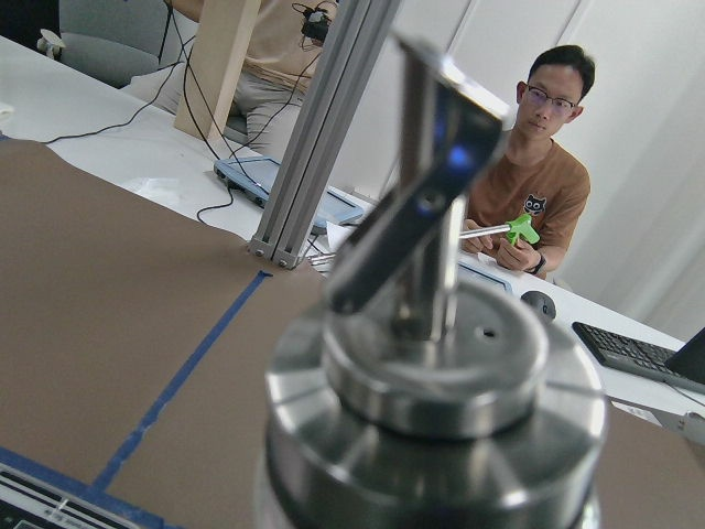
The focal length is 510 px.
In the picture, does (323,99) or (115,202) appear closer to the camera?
(323,99)

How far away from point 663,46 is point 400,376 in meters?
2.608

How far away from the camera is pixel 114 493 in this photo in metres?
0.333

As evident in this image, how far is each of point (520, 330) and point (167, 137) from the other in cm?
121.6

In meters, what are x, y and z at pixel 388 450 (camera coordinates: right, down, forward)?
(0.008, 0.044, 0.120)

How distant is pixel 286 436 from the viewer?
12.5 cm

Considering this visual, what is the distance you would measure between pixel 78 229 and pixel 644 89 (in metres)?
2.416

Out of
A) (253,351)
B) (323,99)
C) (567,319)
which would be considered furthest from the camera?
(567,319)

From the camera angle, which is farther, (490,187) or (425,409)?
(490,187)

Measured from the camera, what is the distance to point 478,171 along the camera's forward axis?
119mm

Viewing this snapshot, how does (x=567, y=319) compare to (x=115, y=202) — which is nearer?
(x=115, y=202)

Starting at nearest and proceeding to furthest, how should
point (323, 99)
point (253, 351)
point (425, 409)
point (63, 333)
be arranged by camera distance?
point (425, 409), point (63, 333), point (253, 351), point (323, 99)

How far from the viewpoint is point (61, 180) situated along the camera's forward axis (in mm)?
647

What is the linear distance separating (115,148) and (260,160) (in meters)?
0.324

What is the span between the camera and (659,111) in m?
2.262

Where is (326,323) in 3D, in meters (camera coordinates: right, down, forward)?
(-0.008, 0.017, 0.143)

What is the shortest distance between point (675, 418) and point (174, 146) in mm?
1124

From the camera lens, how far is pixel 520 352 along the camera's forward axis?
5.10 inches

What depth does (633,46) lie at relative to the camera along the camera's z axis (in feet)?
7.160

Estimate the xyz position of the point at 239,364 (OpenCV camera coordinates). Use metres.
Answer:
(-0.108, 0.096, 0.482)

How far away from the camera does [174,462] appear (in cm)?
36.9

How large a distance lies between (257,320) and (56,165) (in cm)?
36.6

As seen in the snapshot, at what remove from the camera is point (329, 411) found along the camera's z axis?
0.129m
